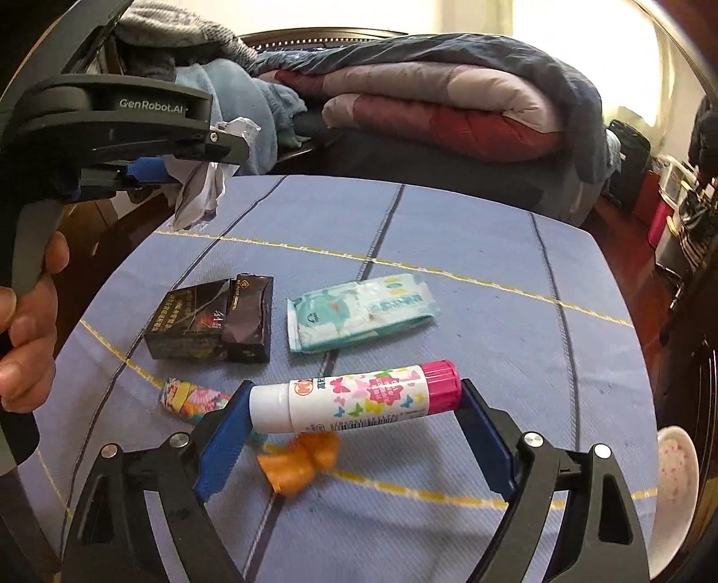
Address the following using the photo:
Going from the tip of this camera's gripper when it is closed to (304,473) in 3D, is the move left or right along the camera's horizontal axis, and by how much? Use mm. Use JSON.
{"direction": "left", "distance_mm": 24}

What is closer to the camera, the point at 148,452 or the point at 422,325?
the point at 148,452

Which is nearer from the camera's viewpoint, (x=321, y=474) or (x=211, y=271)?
(x=321, y=474)

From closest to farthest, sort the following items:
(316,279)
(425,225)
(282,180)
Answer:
(316,279), (425,225), (282,180)

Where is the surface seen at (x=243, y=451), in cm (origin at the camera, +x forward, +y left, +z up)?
(12.8, 6.1, -7.9)

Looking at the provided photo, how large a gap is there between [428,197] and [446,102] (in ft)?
0.798

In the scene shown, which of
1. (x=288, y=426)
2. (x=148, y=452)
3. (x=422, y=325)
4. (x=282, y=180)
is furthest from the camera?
(x=282, y=180)

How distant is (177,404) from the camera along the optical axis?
0.442 ft

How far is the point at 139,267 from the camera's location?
9.64 inches

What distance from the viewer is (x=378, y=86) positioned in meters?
0.432

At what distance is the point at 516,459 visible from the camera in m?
0.062

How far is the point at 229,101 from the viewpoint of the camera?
42.5 cm

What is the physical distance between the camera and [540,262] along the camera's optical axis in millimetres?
216

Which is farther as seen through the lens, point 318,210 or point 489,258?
point 318,210

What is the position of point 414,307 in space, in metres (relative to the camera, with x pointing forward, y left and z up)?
(0.172, -0.038, 0.001)

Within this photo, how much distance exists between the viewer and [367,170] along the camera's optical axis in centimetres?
58.4

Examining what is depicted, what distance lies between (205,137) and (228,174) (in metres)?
0.039

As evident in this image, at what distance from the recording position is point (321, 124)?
0.606 meters

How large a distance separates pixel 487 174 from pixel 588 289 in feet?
0.871

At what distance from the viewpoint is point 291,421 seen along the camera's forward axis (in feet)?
0.331

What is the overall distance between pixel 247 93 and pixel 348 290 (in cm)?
59.6

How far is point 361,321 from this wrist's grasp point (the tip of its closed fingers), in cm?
4.6

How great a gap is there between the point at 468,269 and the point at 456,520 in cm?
18.2

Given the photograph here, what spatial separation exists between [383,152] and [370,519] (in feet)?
1.964

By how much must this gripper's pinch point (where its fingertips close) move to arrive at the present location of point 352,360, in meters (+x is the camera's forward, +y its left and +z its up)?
(0.035, 0.003, 0.005)

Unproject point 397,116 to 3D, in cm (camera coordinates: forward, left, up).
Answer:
(42.8, -8.2, 36.7)

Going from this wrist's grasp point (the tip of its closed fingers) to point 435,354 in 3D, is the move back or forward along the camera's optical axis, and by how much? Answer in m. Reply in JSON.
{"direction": "forward", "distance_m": 0.034}
